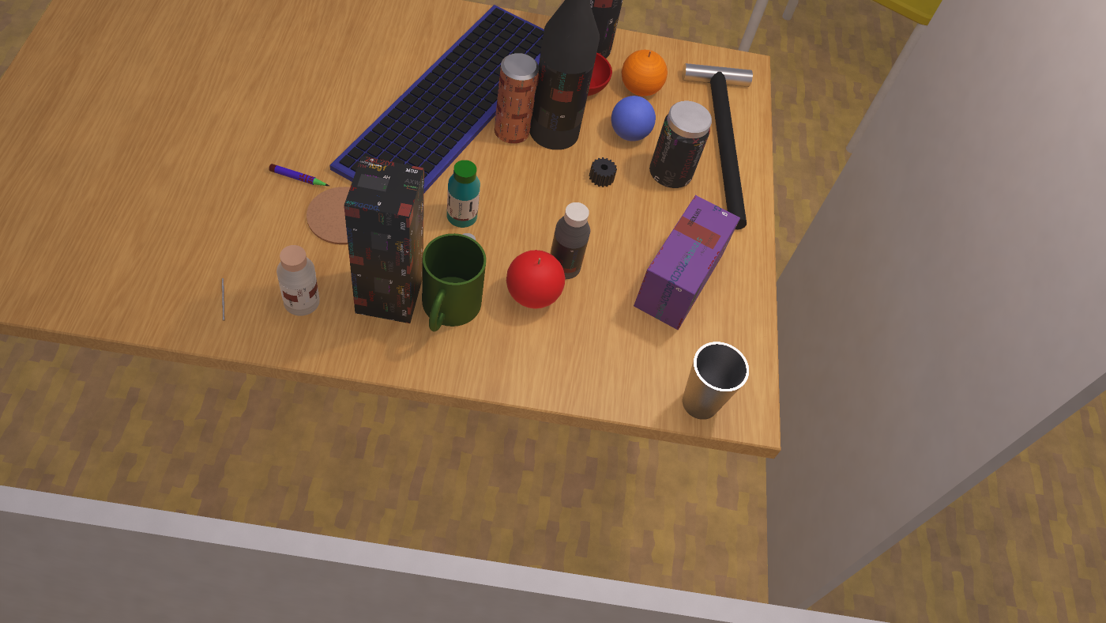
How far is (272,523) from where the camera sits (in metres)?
1.720

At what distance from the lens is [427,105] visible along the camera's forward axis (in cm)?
134.8

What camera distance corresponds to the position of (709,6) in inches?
107.22

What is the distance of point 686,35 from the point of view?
2637 mm

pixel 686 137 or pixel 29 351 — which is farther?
pixel 29 351

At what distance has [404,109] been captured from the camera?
52.51 inches

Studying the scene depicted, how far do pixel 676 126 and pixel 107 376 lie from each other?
4.229 feet

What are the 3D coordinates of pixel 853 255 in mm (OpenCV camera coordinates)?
(536, -99, 1615)

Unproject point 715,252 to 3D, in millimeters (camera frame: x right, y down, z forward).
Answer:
(210, -76, 1173)

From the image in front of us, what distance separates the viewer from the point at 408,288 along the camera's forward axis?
109.1cm

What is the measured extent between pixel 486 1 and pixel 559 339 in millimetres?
1721

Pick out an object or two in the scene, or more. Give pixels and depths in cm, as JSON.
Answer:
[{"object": "mug", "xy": [453, 267], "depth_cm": 118.2}, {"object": "bottle", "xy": [463, 194], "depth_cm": 119.4}]

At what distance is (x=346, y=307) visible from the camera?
1.158 meters

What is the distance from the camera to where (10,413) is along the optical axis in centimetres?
177.1

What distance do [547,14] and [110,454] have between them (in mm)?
1651

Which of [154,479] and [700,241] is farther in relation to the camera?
[154,479]

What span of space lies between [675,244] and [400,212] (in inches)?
14.83

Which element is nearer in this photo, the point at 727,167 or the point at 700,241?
the point at 700,241
